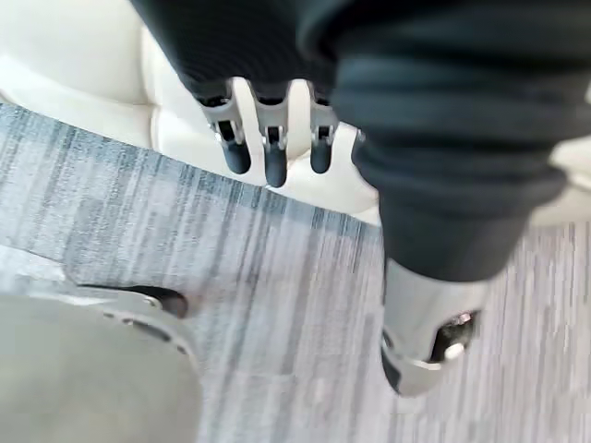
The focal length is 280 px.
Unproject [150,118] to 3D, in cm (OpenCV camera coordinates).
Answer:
(-20.3, -14.5, 37.0)

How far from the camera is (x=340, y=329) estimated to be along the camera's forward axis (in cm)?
68.5

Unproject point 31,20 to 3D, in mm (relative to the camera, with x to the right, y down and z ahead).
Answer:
(-238, -181, 238)

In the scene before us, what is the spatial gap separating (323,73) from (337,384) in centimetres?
73.6

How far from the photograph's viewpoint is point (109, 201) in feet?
1.703

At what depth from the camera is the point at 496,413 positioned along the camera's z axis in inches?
32.26

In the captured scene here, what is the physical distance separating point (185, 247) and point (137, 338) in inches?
14.19

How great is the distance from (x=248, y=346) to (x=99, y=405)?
457 mm

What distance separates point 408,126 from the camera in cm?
5.1

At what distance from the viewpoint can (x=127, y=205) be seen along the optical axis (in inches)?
20.82

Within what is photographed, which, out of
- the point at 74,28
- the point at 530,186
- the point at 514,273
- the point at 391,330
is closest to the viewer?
the point at 530,186

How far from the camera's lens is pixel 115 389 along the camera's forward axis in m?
0.177

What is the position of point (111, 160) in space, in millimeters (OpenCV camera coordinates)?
(-360, -127, 525)

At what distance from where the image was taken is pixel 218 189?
0.594 m

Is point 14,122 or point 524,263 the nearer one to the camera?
point 14,122

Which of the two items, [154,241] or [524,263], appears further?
[524,263]

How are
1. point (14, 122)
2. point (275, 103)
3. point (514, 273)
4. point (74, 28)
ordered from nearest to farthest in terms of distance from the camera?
point (275, 103) → point (74, 28) → point (14, 122) → point (514, 273)

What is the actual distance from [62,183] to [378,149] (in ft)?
2.054

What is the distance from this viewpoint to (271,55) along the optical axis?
0.216 ft

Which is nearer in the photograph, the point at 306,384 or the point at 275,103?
the point at 275,103

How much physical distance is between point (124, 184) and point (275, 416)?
57.4cm

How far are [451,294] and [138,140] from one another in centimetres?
51.5

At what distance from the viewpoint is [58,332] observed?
16.9 cm
